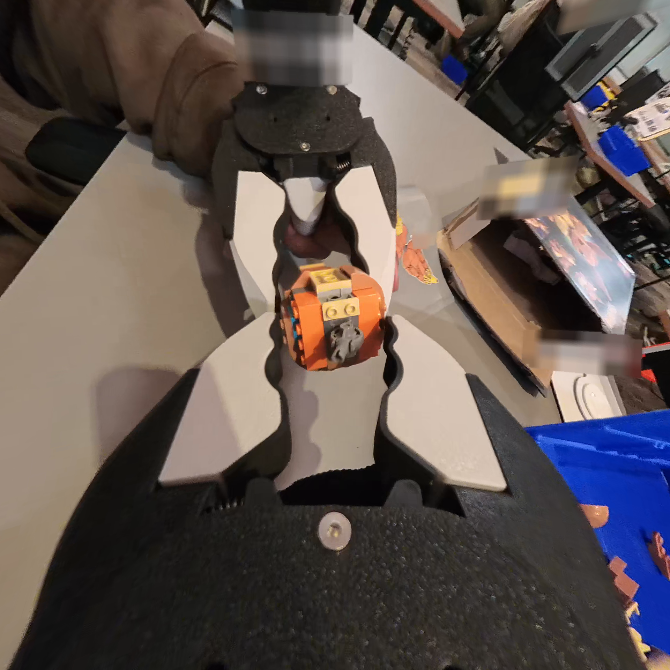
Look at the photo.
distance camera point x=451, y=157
Roughly 52.8cm.
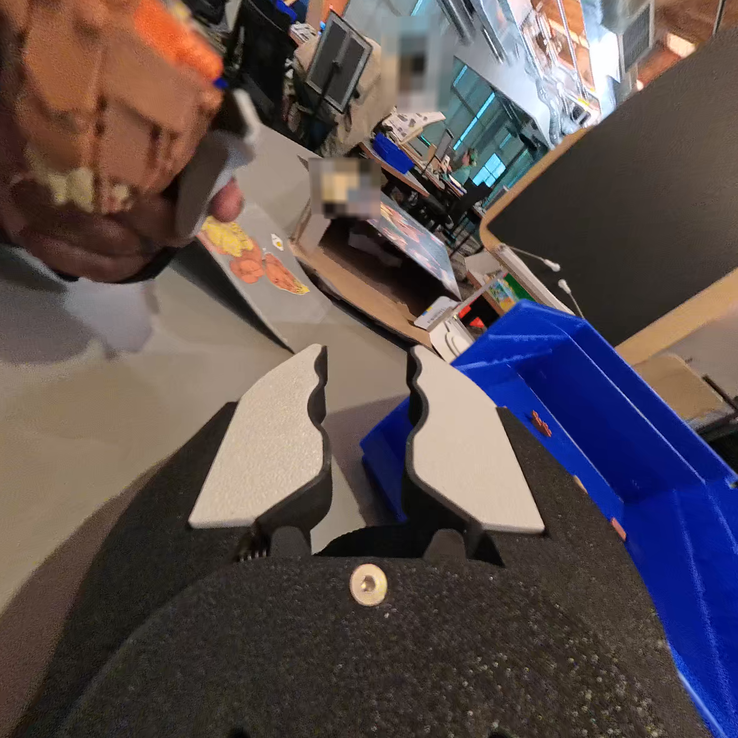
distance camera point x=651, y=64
Roughly 395.0cm.
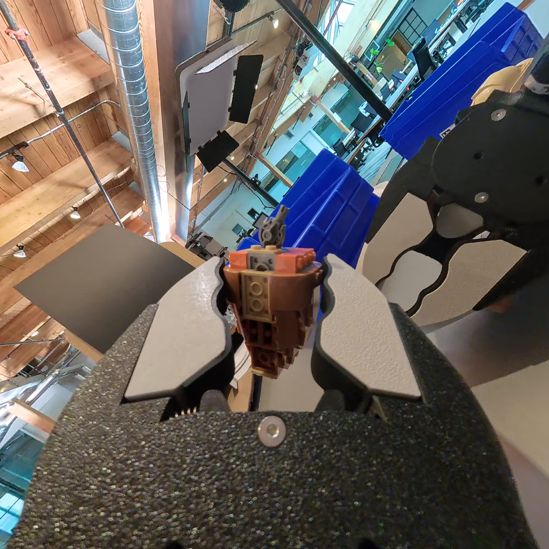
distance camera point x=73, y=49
Roughly 212.4cm.
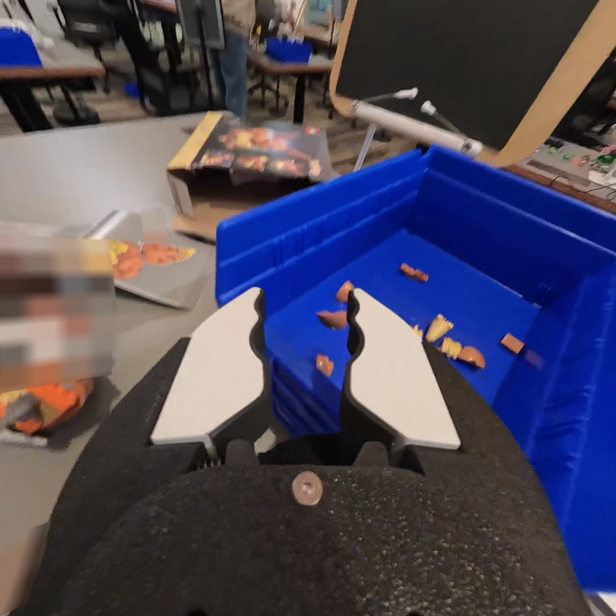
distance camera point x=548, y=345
Roughly 21.3cm.
